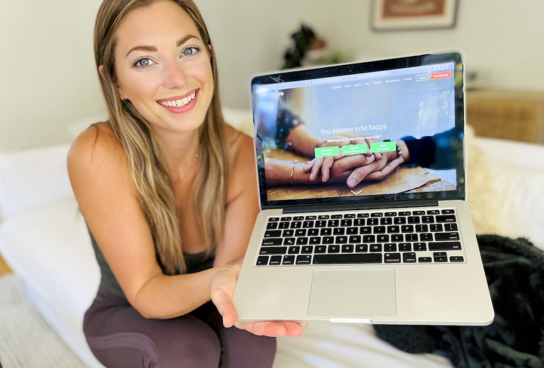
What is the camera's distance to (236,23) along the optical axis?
2533 mm

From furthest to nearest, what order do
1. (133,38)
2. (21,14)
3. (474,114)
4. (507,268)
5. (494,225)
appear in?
1. (474,114)
2. (21,14)
3. (494,225)
4. (507,268)
5. (133,38)

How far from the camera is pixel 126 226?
0.82 m

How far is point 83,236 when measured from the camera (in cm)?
147

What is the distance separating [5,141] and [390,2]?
8.13 feet

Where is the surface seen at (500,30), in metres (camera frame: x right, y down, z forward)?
(1.37, -0.92, 2.53)

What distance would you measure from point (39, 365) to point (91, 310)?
573 millimetres

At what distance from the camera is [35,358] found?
1.37 meters

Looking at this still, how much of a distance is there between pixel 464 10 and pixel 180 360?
2.71 meters

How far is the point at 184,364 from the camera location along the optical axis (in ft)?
2.49

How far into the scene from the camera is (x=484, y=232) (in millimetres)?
1076

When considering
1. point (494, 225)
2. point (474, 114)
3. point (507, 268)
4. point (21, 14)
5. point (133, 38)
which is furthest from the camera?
point (474, 114)

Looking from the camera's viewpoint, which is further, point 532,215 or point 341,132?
point 532,215

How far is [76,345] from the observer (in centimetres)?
134

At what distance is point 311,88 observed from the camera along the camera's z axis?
0.79m

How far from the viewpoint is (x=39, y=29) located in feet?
5.75

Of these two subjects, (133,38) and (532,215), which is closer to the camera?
(133,38)

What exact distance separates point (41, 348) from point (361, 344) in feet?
3.62

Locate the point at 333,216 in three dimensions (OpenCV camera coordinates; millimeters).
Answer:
(116, 62, 795)

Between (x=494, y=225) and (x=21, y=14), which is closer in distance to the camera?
(x=494, y=225)

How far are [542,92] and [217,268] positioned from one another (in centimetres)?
251

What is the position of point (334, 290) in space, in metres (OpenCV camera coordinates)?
(0.10, 0.16, 0.64)

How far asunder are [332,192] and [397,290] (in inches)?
9.3
